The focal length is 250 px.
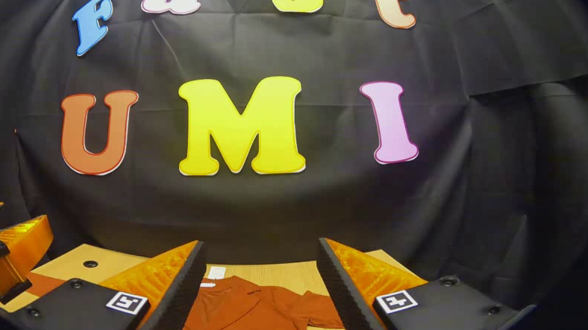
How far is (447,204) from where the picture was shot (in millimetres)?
806

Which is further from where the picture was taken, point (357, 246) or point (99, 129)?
point (357, 246)

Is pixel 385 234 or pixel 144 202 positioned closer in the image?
pixel 144 202

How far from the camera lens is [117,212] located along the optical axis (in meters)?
0.601

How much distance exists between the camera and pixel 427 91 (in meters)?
0.768

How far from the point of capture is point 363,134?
0.730m

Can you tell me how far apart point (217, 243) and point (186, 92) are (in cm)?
52.4

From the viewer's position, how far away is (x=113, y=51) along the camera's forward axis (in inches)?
20.91

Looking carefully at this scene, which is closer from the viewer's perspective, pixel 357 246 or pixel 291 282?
pixel 291 282

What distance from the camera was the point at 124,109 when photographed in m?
0.579

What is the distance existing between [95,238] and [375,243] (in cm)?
97.2

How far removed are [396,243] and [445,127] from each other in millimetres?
521

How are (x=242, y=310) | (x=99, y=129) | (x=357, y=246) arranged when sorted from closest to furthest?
(x=242, y=310) → (x=99, y=129) → (x=357, y=246)

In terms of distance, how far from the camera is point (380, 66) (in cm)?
74.4

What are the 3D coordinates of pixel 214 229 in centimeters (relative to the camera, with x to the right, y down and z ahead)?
(-22.8, 22.4, 66.4)

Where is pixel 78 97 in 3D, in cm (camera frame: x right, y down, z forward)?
(-66.9, -21.8, 49.7)

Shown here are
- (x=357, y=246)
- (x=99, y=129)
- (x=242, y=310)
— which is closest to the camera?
(x=242, y=310)

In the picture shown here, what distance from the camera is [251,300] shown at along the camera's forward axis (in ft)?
1.597

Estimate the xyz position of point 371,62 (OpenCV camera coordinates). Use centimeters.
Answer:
(28.3, -39.5, 73.9)

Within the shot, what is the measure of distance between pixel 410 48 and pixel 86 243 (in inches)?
58.07

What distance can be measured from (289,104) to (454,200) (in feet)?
2.528

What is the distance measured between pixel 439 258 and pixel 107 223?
1281 mm

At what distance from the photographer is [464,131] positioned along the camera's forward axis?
0.782 m
